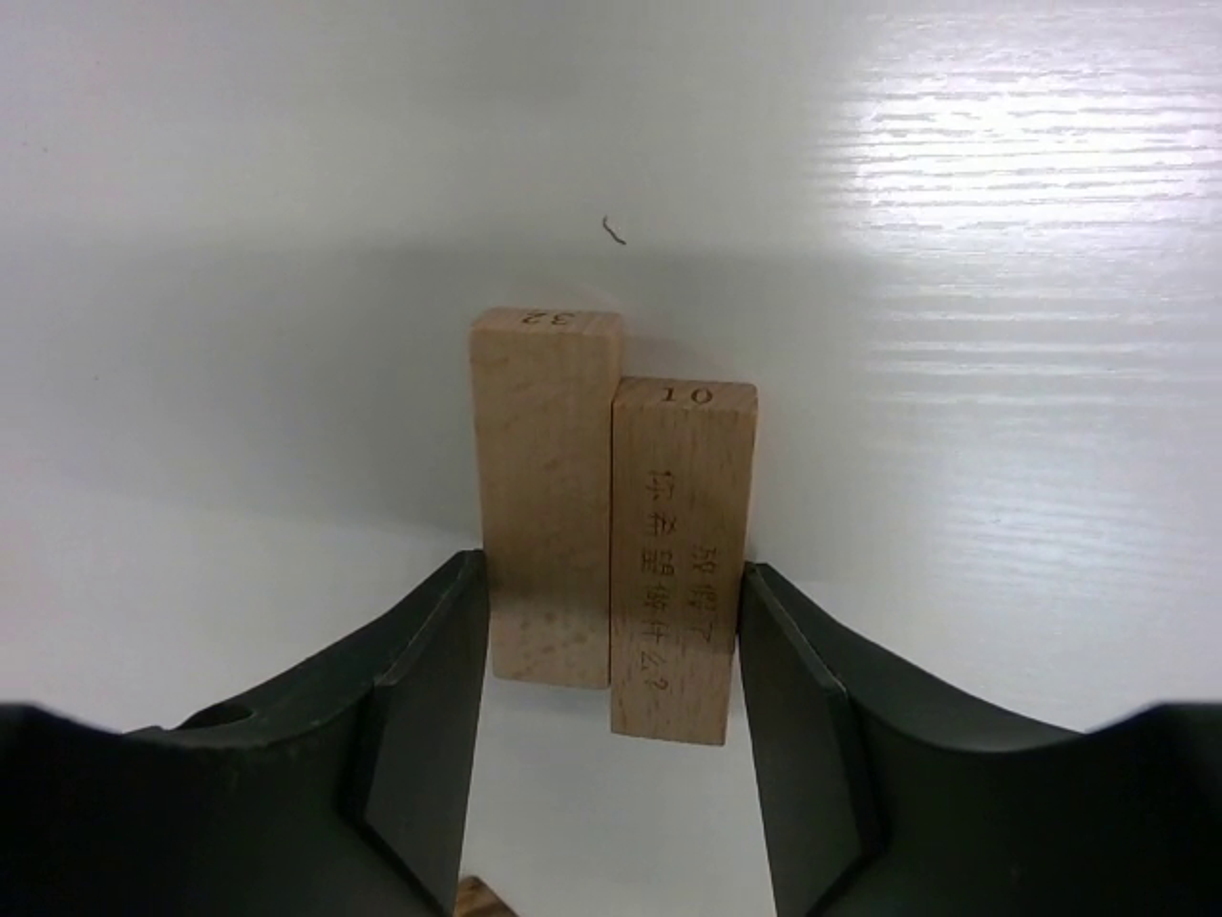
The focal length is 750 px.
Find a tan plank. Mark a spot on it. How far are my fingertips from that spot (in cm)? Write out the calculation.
Where the fingertips would meet: pixel (610, 577), depth: about 14.9 cm
Tan plank: pixel (684, 434), depth: about 12.5 cm
Forward = object depth - fingertip depth = 12.5 - 14.9 = -2.4 cm
Right of the fingertips: about 1.3 cm
Down from the fingertips: about -2.7 cm
Straight-line distance = sqrt(forward^2 + right^2 + down^2) = sqrt((-2.4)^2 + 1.3^2 + (-2.7)^2) = 3.8 cm
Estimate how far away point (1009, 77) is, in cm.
11.0
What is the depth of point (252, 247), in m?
0.14
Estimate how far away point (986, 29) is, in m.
0.11
